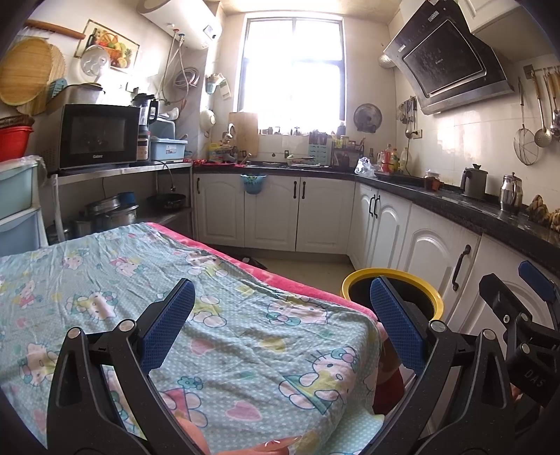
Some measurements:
Please tell me whether point (323, 83) or point (446, 140) is farther from the camera.
point (323, 83)
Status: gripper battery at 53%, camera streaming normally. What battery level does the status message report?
53%
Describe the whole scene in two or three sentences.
A kitchen with white cabinets and a dark countertop wraps around a bright, tall window, with a black range hood on the right and a shelf of appliances and pots on the left. A table with a light blue cartoon-print cloth edged in pink fills much of the foreground, and a black bin with a yellow rim stands beyond its right side. Black and blue gripper parts reach in from the bottom and right edges.
depth of the Hello Kitty cloth at (206, 332)
[cm] Round it. Write numbers in words.
twenty-six centimetres
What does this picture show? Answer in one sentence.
It shows a home kitchen with white cabinets and dark countertops, seen over a table covered with a patterned cloth, with black and blue gripper parts in the foreground.
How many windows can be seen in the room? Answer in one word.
One
Depth to point (274, 48), please. [cm] Round it. Write numbers in words.
one hundred eighty-four centimetres
